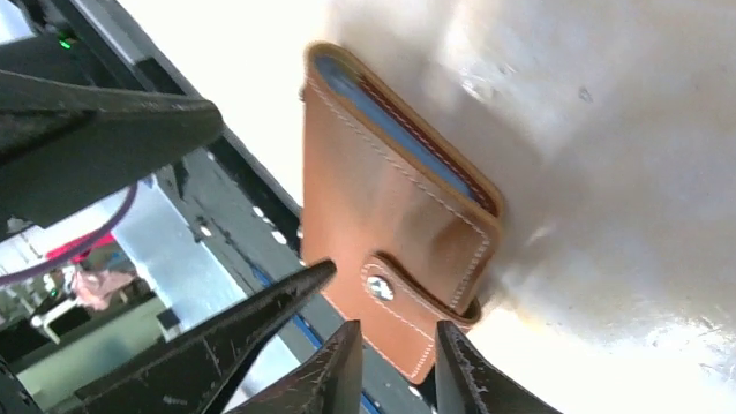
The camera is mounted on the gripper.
closer to fingertips, the blue credit card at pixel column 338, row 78 vs the wallet	the wallet
